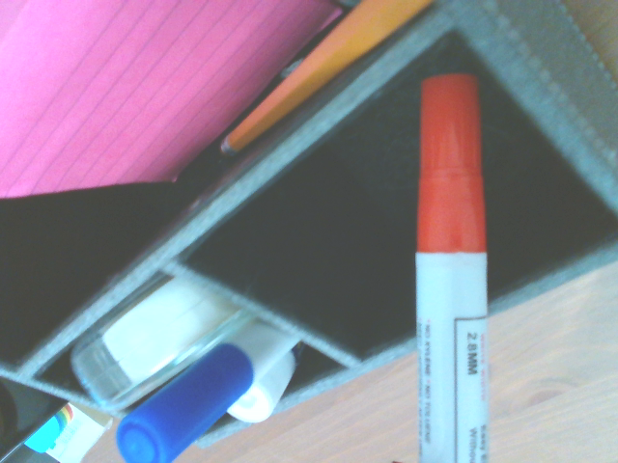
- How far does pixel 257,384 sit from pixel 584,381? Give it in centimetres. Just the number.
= 15.1
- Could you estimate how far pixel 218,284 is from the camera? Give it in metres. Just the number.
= 0.115
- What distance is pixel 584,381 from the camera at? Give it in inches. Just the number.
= 9.2
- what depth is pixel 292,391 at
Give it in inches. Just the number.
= 6.3
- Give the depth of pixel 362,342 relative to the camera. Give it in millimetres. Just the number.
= 145
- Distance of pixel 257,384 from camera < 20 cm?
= yes
